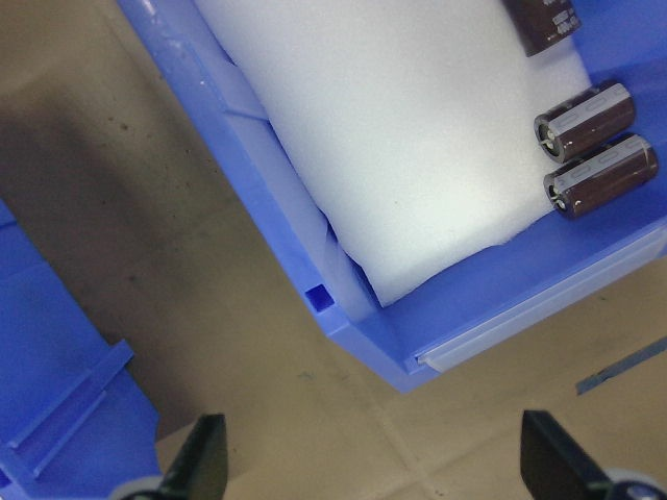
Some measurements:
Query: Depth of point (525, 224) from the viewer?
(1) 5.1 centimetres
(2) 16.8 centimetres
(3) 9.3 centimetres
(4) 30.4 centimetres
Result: 4
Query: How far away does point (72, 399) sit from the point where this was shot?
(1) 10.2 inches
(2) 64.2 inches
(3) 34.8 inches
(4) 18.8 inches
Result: 1
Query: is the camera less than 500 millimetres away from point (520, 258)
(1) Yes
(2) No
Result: 1
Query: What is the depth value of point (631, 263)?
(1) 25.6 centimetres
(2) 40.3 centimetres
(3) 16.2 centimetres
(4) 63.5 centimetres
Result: 1
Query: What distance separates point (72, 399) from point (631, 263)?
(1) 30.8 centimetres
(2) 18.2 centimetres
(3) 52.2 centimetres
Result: 1
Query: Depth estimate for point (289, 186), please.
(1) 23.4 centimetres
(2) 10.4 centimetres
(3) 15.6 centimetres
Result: 1
